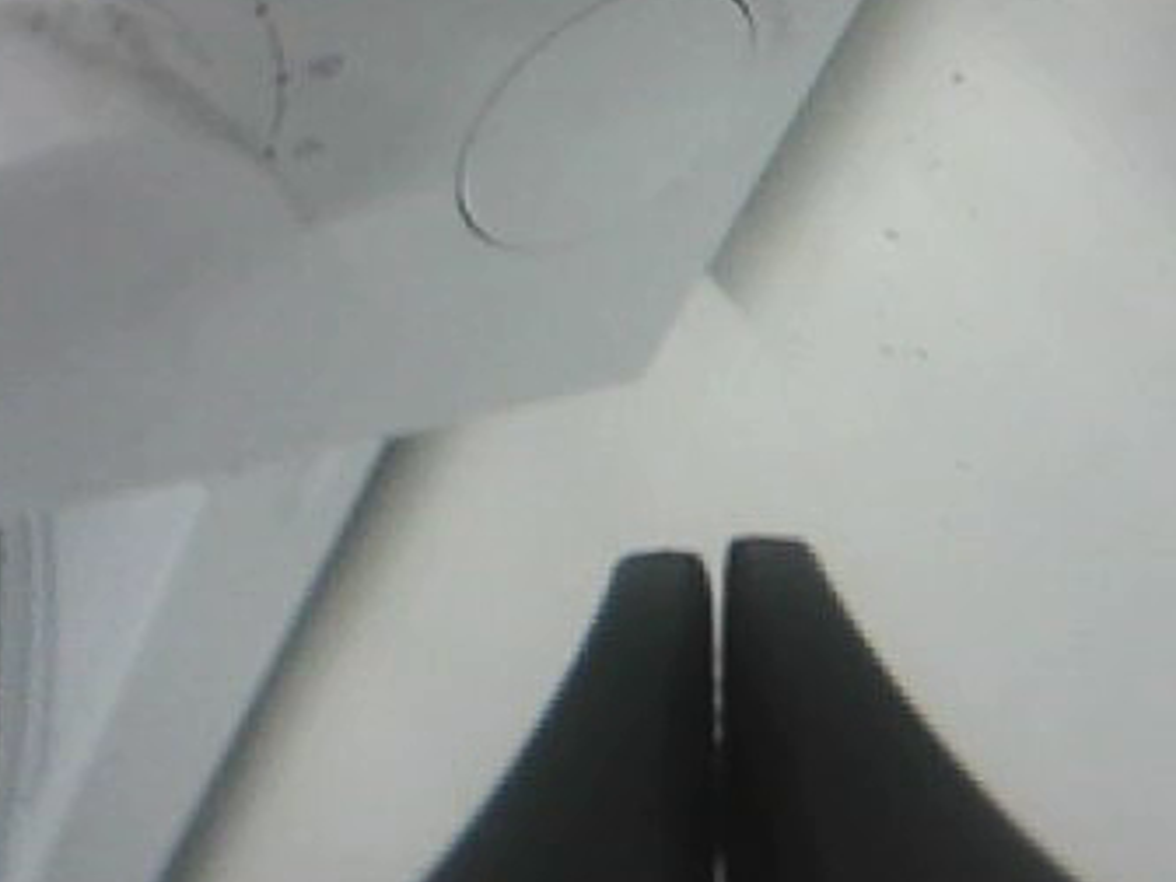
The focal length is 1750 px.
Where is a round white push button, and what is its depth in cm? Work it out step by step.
Position in the image: (617, 106)
Edges: (462, 211), (750, 19)
Size in pixels = sqrt((750 - 462)**2 + (211 - 19)**2) = 346 px
True size ~ 3.4 cm
Distance = focal length * true size / size in pixels = 1750 * 3.4 / 346 = 17.2 cm
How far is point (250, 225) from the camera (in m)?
0.130
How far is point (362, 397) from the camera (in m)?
0.181
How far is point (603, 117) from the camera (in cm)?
17.0
